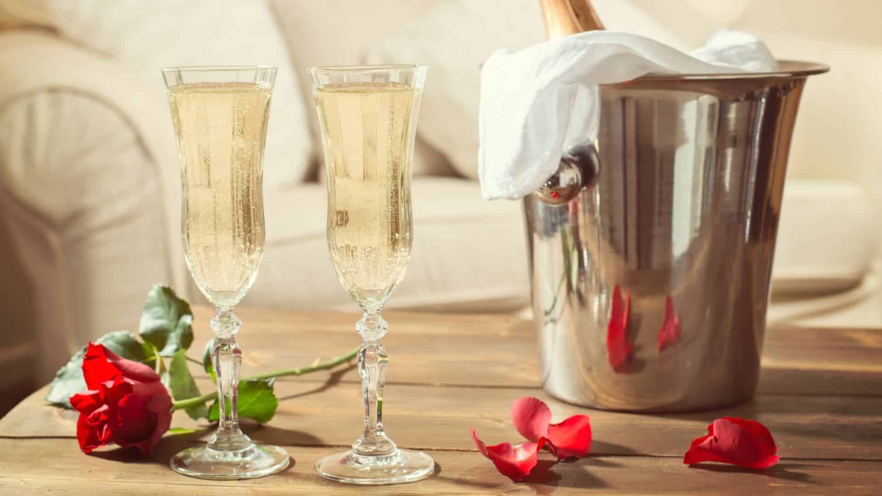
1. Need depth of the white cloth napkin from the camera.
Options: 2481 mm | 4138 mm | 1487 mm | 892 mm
892 mm
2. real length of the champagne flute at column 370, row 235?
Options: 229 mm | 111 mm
229 mm
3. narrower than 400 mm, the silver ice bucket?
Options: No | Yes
Yes
